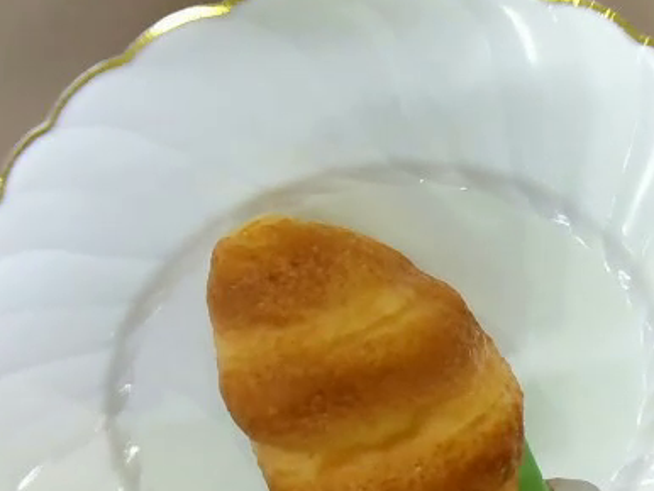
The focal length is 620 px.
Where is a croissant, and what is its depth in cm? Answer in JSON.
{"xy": [366, 412], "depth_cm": 10.1}
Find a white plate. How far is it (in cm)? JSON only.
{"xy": [637, 158], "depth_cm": 11.8}
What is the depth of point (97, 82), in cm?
10.2
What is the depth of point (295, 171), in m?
0.118
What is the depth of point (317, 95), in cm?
11.0
